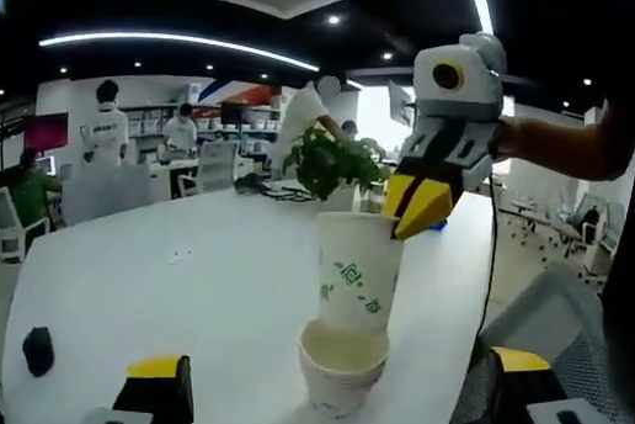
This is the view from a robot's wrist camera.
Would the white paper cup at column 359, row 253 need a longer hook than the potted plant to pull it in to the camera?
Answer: No
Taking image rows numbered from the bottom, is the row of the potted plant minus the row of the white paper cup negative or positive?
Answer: Positive
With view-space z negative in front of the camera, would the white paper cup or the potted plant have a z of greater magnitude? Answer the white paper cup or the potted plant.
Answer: The potted plant
